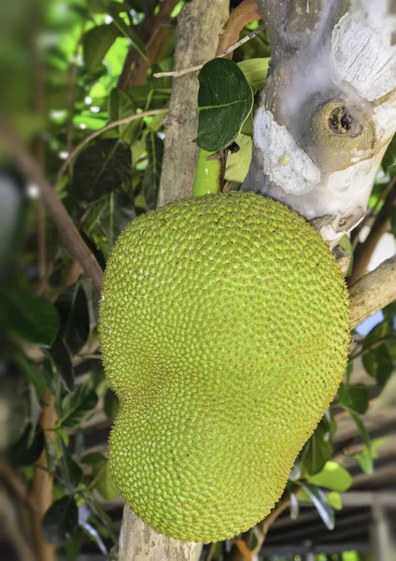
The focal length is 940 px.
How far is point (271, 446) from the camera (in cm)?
105.0
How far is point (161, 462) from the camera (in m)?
1.023
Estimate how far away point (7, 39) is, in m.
0.561
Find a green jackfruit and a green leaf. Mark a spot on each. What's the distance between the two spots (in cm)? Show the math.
Green jackfruit: at (217, 358), depth ~ 101.9 cm
Green leaf: at (221, 104), depth ~ 109.9 cm
Difference in the image plane ~ 29.0 cm
Depth difference = 109.9 - 101.9 = 8.0 cm
Distance = sqrt(difference in the image plane**2 + depth difference**2) = sqrt(29.0**2 + 8.0**2) = 30.1 cm
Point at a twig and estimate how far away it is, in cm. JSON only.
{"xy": [100, 133], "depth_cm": 141.8}
